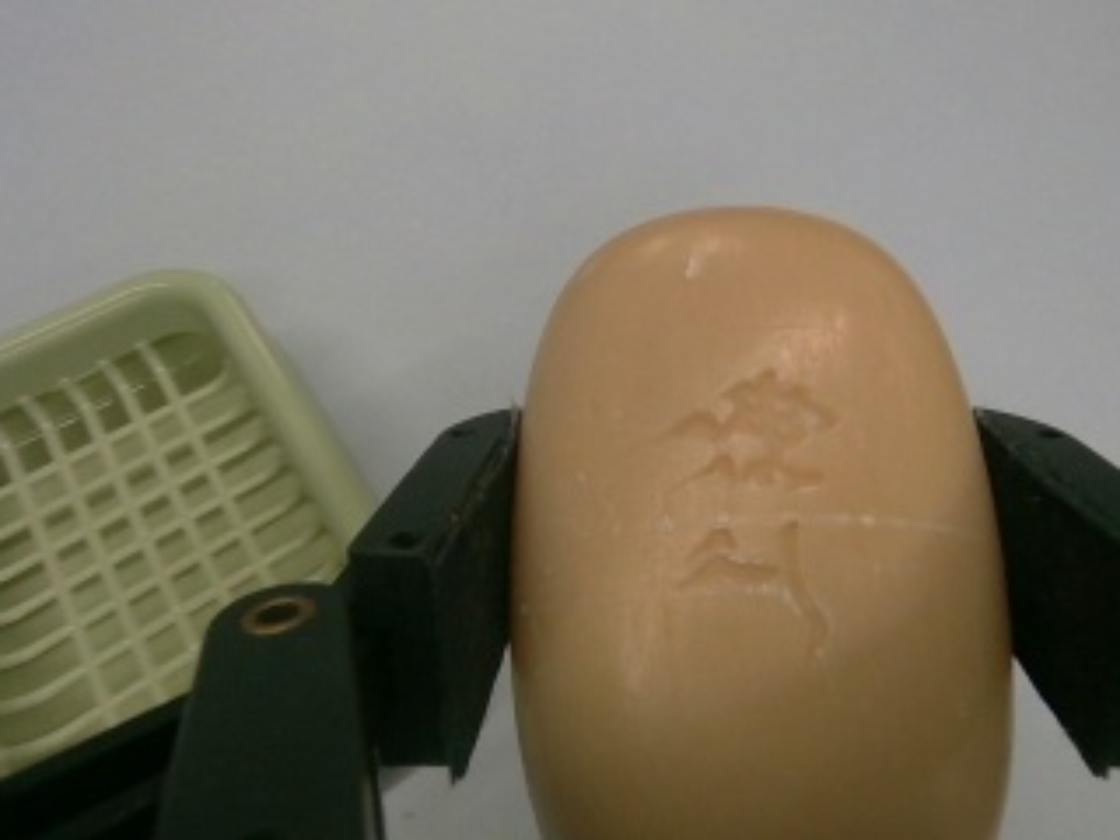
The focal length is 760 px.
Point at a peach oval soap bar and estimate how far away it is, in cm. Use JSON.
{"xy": [761, 631], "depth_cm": 6.7}
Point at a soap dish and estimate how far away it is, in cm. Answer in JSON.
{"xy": [141, 484], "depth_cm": 17.2}
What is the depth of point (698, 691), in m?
0.066
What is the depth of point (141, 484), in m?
0.172
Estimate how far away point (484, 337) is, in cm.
21.3
